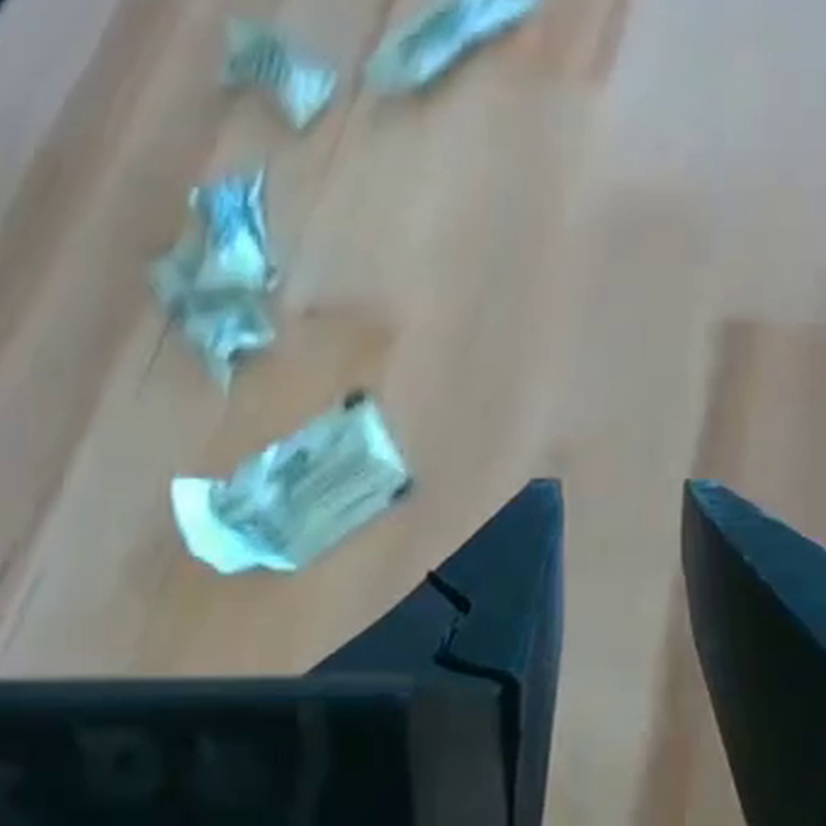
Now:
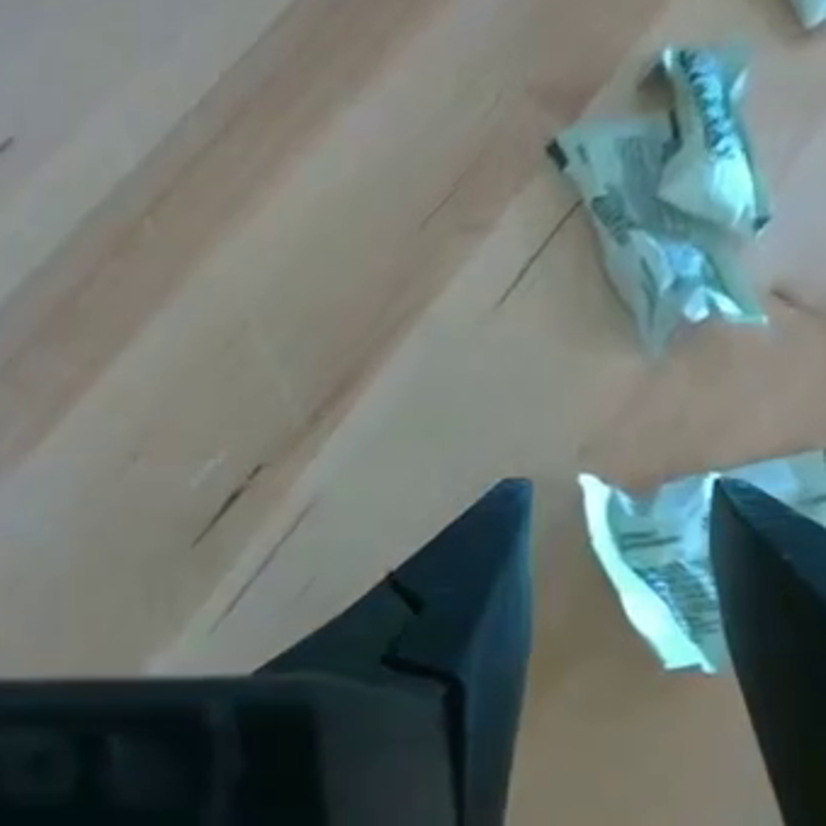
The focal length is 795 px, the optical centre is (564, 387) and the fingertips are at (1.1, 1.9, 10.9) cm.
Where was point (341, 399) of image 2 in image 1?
[56, 489]
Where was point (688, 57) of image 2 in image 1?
[205, 193]
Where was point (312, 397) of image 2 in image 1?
[38, 493]
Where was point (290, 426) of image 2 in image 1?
[26, 520]
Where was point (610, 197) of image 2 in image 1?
[173, 302]
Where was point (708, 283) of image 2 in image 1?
[239, 328]
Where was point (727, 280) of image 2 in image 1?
[255, 320]
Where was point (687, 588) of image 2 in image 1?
[265, 524]
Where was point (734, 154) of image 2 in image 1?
[238, 241]
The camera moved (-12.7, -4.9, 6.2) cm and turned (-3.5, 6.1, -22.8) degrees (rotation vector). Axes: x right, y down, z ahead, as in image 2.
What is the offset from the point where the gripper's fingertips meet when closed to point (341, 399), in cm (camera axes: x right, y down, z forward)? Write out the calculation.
Match in image 1: (56, 489)
Lens distortion: small
With the camera's turn undone = (56, 489) rotated by (3.5, -6.1, 22.8) degrees = (-62, 209)
Shift in x = -62 - 341 = -403 px
Pixels from centre = -62 - 564 = -626 px
Depth = (focal length * move right - pixels from centre * move ahead) / shift = (795 * (-12.7) - (-626) * 6.2) / (-403) = (-10096.5 - (-3881.2)) / (-403) = -6215.3 / (-403) = 15.4 cm
Right of the camera = (x - centre x) * depth / focal length = (341 - 564) * 15.4 / 795 = -4.3 cm
Down from the camera = (y - centre y) * depth / focal length = (399 - 387) * 15.4 / 795 = 0.2 cm
Offset = (right, down, depth) - fingertips = (-4.3, 0.2, 15.4) - (1.1, 1.9, 10.9) = (-5.4, -1.7, 4.5) cm
Is that point where the fingertips would close? no
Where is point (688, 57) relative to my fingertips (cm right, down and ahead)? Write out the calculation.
Match in image 1: (205, 193)
Lens distortion: small
With the camera's turn undone = (205, 193) rotated by (3.5, -6.1, 22.8) degrees = (214, -21)
Shift in x = 214 - 688 = -474 px
Pixels from centre = 214 - 564 = -350 px
Depth = (focal length * move right - pixels from centre * move ahead) / shift = (795 * (-12.7) - (-350) * 6.2) / (-474) = (-10096.5 - (-2170)) / (-474) = -7926.5 / (-474) = 16.7 cm
Right of the camera = (x - centre x) * depth / focal length = (688 - 564) * 16.7 / 795 = 2.6 cm
Down from the camera = (y - centre y) * depth / focal length = (57 - 387) * 16.7 / 795 = -6.9 cm
Offset = (right, down, depth) - fingertips = (2.6, -6.9, 16.7) - (1.1, 1.9, 10.9) = (1.5, -8.8, 5.8) cm
Is that point where the fingertips would close? no
